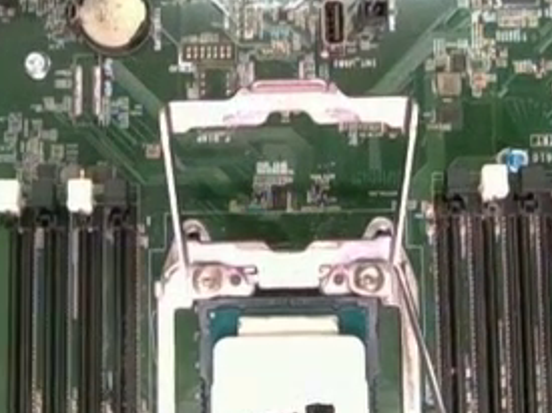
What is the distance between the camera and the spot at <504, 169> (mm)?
221 mm
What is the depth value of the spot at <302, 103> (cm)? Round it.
23 cm
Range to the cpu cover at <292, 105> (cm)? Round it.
23 cm
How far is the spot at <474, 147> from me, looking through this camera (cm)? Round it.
24 cm
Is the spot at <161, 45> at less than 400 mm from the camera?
Yes
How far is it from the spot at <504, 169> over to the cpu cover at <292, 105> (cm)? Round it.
6 cm
